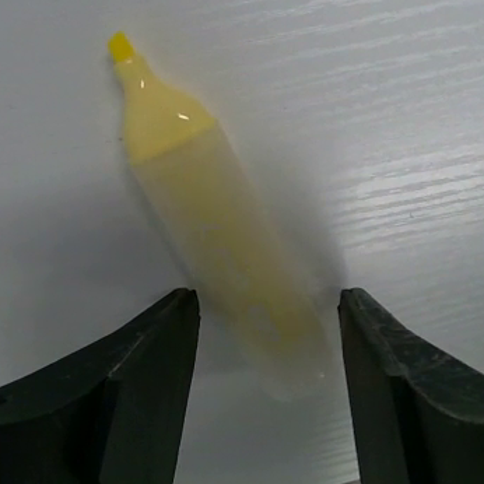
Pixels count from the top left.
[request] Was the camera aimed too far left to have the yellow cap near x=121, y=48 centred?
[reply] No.
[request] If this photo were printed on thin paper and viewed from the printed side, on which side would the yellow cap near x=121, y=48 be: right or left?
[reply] Left.
